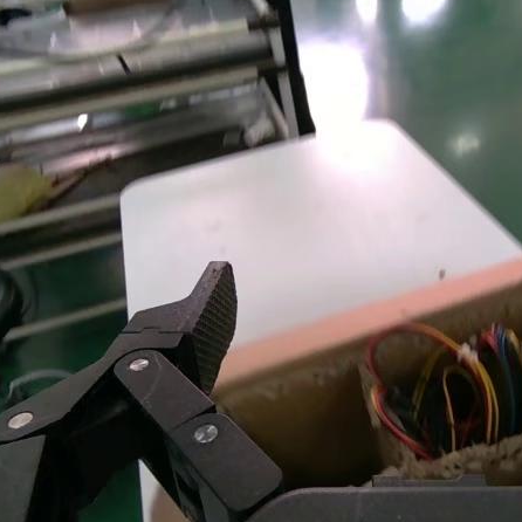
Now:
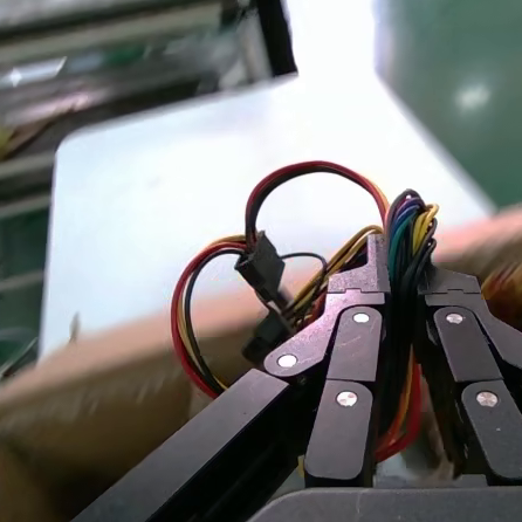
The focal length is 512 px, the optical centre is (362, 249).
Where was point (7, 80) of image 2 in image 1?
[36, 133]
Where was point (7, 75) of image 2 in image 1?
[36, 129]
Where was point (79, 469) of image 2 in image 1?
[269, 445]
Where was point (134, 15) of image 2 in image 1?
[179, 76]
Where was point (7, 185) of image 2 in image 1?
[51, 231]
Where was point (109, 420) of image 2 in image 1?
[298, 404]
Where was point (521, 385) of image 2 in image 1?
on the gripper
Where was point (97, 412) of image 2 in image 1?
[292, 397]
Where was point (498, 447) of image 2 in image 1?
on the gripper
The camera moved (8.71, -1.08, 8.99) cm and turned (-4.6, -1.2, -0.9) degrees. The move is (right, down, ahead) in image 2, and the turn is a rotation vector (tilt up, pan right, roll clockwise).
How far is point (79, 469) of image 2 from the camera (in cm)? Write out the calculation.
Same point in image 1: (269, 445)
Lens distortion: small
Without the rotation = (269, 445) rotated by (4.6, 1.2, 0.9) degrees = (280, 397)
Disparity in x = 280 - 79 = 201 px
Pixels from centre = 280 - 362 = -82 px
Depth = (focal length × move right - pixels from centre × move ahead) / disparity = (512 × 8.71 - (-82) × 8.99) / 201 = (4459.52 - (-737.18)) / 201 = 5196.7 / 201 = 25.9 cm
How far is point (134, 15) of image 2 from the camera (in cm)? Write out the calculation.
Same point in image 1: (179, 76)
Lens distortion: small
Without the rotation = (179, 76) rotated by (4.6, 1.2, 0.9) degrees = (189, 27)
Disparity in x = 189 - 134 = 55 px
Pixels from centre = 189 - 362 = -173 px
Depth = (focal length × move right - pixels from centre × move ahead) / disparity = (512 × 8.71 - (-173) × 8.99) / 55 = (4459.52 - (-1555.27)) / 55 = 6014.79 / 55 = 109.4 cm
